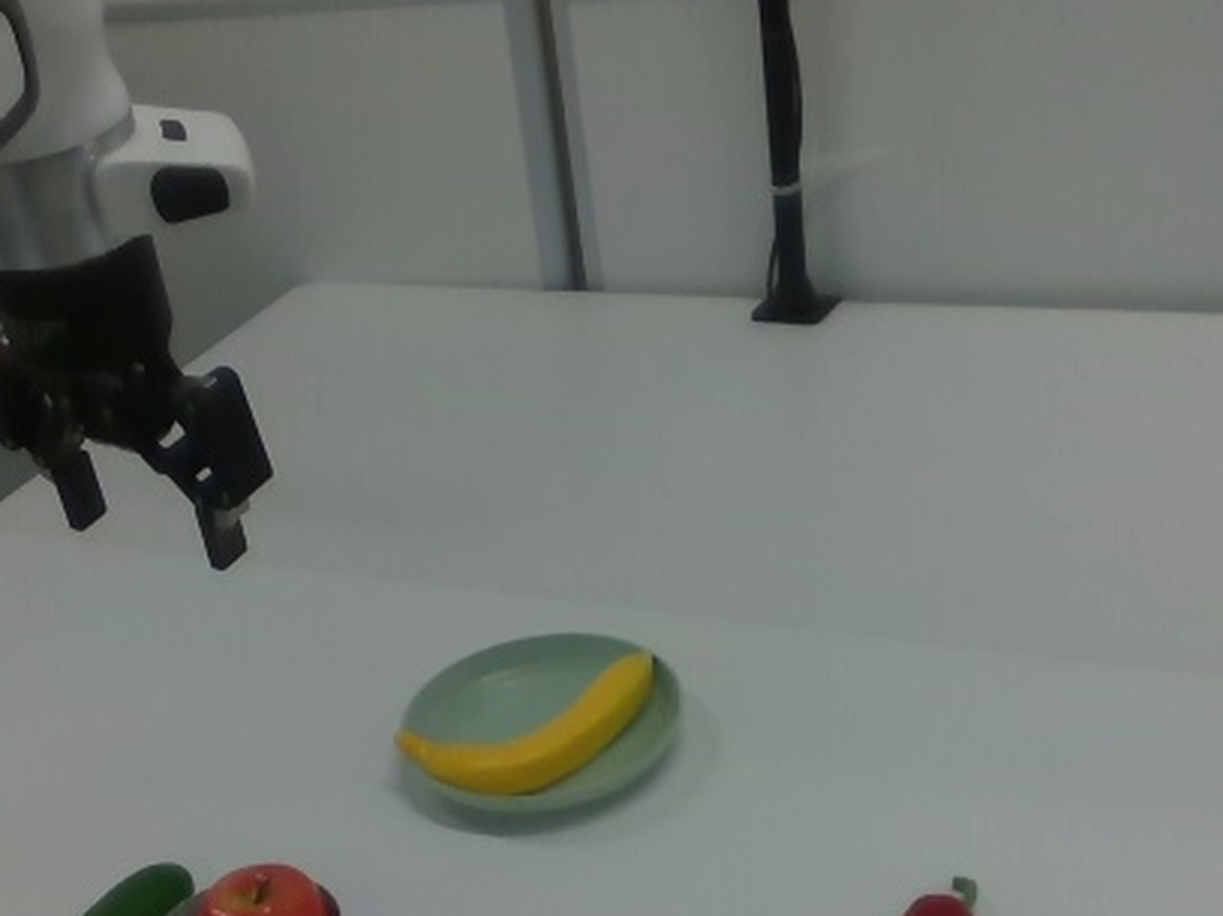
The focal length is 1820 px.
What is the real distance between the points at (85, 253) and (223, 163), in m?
0.070
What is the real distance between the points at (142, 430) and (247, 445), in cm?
4.9
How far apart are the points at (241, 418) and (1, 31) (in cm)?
20.7
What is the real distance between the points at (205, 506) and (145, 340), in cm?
8.3
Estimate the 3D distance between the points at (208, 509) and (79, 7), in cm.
23.3
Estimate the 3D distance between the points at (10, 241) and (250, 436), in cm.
13.8
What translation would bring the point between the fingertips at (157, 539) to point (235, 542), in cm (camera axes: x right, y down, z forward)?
4.5, 0.4, -3.7
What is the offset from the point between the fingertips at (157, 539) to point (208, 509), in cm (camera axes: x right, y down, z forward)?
3.4, -1.0, -4.9
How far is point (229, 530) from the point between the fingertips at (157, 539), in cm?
6.1
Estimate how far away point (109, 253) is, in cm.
81.3
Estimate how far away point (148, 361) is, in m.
0.824
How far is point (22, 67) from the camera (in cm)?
69.7
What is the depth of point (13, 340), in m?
0.816
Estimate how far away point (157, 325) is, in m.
0.823
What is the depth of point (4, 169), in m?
0.744
